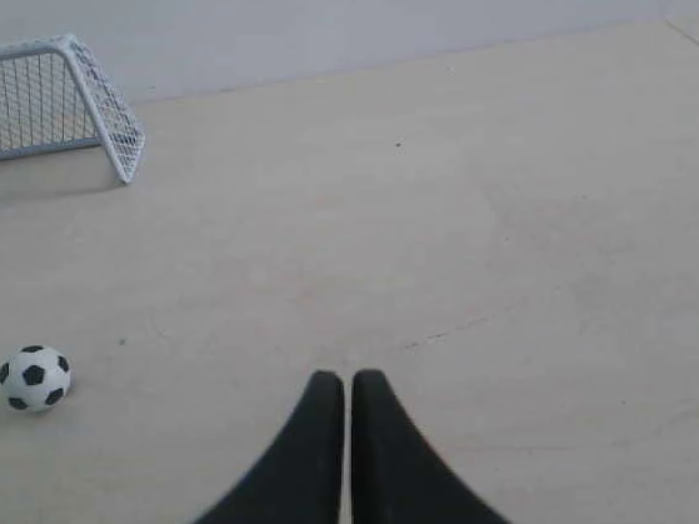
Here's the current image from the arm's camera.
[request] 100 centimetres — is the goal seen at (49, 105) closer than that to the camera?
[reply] Yes.
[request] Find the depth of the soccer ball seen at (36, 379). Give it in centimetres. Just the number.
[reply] 32.7
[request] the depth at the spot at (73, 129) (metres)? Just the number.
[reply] 0.618
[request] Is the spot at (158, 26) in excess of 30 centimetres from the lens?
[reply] Yes.
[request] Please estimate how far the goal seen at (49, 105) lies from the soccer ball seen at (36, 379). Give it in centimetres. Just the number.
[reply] 39.8
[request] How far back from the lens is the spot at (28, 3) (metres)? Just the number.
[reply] 0.584
